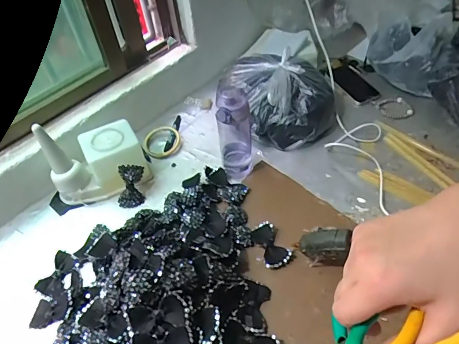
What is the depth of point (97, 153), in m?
0.761
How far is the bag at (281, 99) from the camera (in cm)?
94.2
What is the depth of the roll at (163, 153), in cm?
95.1
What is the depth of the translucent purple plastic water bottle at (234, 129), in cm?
81.6
